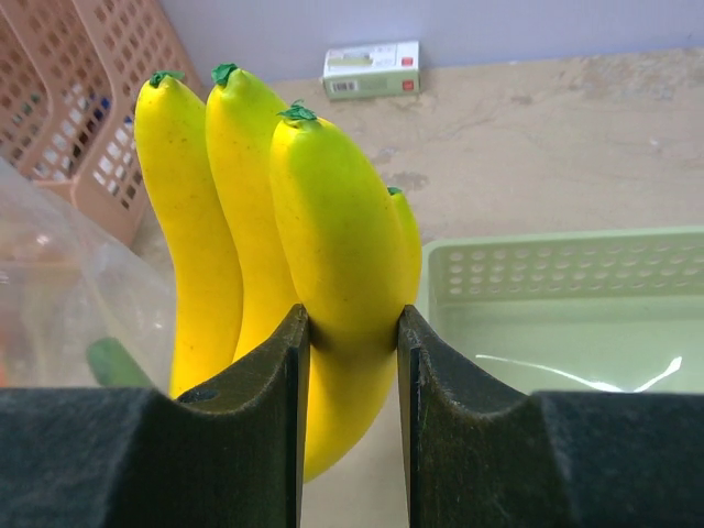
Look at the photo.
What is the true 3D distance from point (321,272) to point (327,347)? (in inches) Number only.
1.2
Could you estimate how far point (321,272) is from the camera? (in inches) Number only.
4.5
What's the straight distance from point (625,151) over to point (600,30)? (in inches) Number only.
6.4
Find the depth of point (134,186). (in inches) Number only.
18.5
